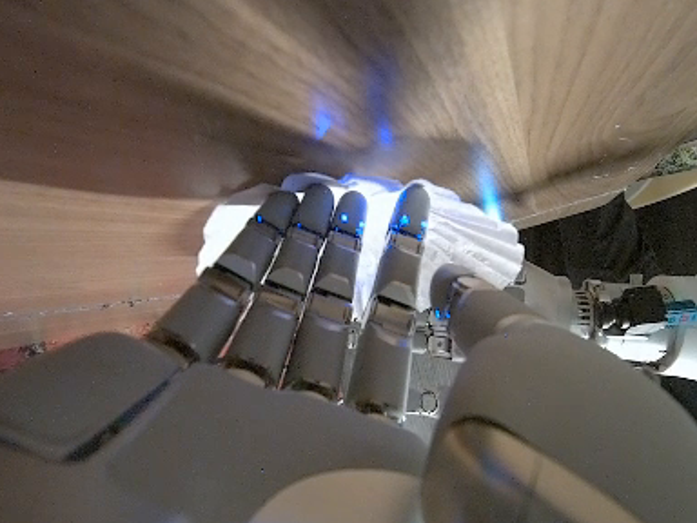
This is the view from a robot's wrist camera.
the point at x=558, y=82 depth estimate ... 0.127 meters.
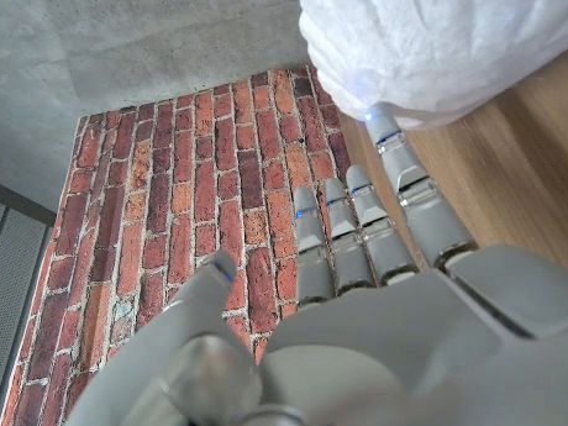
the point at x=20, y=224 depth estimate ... 1.408 meters.
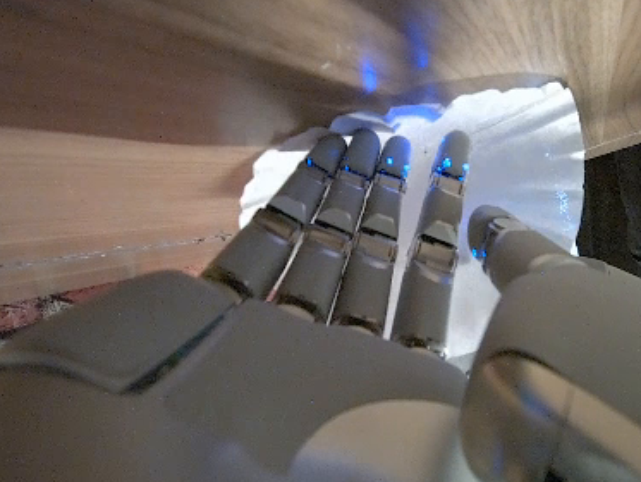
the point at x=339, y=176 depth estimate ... 0.125 meters.
